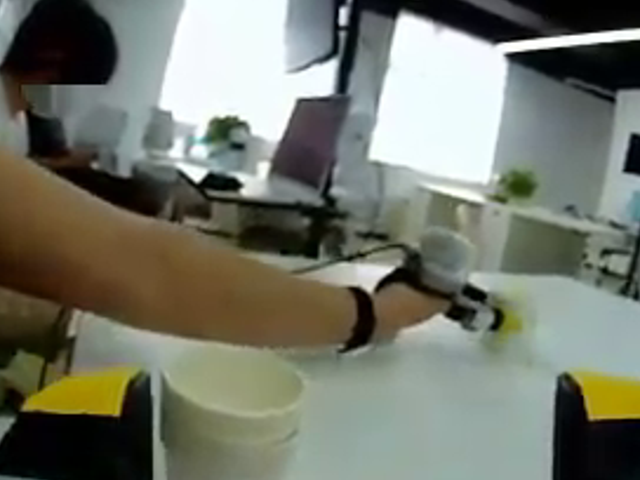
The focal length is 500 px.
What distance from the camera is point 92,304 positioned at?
1.244 feet

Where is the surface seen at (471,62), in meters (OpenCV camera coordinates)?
(1.919, -2.202, 5.778)

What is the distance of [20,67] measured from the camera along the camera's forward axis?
0.912 metres

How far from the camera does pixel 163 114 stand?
10.184ft

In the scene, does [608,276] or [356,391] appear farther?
[608,276]

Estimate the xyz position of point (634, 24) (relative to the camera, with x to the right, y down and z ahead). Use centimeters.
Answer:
(311.8, -200.9, 386.2)

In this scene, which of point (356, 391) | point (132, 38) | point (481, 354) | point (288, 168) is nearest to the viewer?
point (356, 391)

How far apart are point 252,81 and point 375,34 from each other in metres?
1.564

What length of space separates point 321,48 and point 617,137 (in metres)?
6.451

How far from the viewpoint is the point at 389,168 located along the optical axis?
569.0 cm

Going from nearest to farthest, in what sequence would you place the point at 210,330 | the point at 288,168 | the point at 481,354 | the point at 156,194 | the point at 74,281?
the point at 74,281 → the point at 210,330 → the point at 481,354 → the point at 288,168 → the point at 156,194

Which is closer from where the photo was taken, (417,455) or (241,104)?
(417,455)

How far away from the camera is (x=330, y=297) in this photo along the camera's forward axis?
1.714 ft

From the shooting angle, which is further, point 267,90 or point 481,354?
point 267,90

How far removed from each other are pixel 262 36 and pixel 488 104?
3008 mm

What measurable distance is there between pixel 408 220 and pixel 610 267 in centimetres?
234.2

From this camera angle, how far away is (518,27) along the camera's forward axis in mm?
5241

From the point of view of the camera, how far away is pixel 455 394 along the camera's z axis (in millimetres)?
528

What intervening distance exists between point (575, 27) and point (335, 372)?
5.280 m

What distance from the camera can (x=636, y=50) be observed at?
4719 millimetres

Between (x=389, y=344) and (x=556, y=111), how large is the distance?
21.989 ft

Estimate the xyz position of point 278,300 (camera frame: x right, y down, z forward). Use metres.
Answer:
(-0.039, 0.058, 0.479)

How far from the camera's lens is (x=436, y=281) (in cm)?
60.0
